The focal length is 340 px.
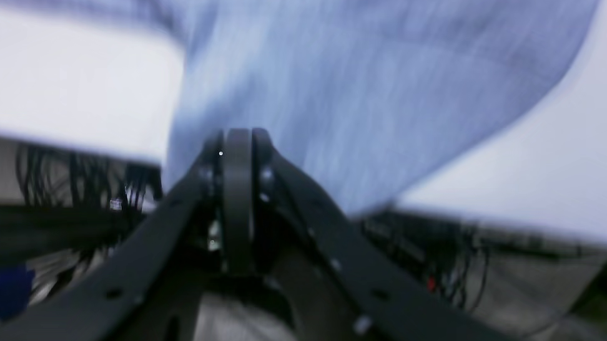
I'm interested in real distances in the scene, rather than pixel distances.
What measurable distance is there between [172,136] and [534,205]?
0.22 metres

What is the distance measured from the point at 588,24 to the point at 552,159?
0.09m

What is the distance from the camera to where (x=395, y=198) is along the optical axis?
198 mm

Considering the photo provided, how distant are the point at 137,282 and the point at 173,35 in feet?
0.53

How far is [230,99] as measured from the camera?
0.18 metres

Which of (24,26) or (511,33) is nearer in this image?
(24,26)

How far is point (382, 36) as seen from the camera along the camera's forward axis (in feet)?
0.67

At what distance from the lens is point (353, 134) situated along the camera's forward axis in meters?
0.20

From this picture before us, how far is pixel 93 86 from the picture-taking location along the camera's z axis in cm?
16.7

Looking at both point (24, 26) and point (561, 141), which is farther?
point (561, 141)

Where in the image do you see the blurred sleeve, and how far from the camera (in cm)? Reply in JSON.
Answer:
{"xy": [366, 72], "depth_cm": 19.9}

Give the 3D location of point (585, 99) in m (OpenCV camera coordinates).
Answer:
(0.176, -0.045, 0.233)

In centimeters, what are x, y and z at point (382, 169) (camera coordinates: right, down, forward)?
(4.4, -0.1, 20.0)

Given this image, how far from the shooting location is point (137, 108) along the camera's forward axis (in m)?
0.17

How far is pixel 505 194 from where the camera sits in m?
0.22

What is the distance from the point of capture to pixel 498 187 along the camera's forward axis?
0.711 ft

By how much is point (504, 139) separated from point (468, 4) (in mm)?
83
